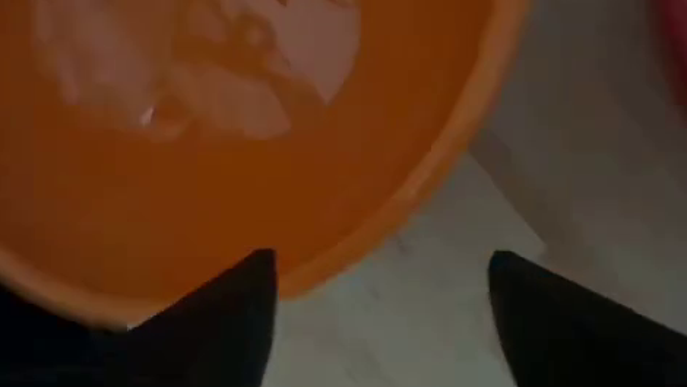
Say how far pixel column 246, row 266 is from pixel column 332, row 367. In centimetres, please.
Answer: ~13 cm.
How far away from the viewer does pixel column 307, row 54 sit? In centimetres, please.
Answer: ~19 cm.
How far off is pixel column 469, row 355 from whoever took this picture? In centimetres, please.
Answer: ~20 cm.
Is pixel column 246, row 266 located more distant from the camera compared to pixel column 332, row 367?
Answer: No.
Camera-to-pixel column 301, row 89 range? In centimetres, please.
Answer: ~19 cm.
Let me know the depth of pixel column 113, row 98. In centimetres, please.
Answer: ~20 cm.
